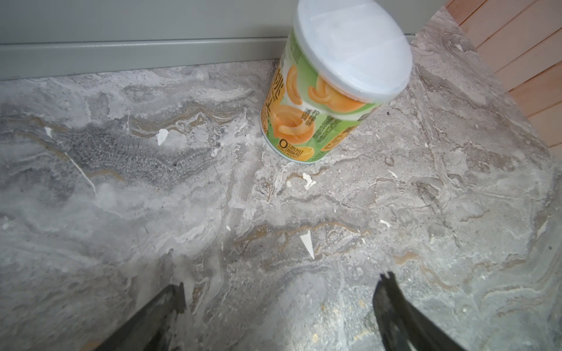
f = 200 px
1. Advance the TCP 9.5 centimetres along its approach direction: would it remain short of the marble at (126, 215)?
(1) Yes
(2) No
(2) No
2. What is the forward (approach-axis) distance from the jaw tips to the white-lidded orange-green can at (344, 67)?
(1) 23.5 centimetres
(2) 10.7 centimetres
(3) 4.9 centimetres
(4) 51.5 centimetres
(3) 4.9 centimetres
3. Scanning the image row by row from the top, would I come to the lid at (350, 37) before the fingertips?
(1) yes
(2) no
(1) yes
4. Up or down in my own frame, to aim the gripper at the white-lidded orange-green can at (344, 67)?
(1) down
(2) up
(2) up
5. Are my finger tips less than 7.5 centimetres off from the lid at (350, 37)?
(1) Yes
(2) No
(2) No
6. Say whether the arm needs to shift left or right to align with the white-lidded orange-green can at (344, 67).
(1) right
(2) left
(1) right
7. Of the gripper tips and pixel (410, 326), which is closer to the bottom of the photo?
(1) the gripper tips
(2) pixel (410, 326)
(2) pixel (410, 326)
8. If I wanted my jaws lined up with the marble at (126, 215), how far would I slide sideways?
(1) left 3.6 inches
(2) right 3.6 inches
(1) left 3.6 inches
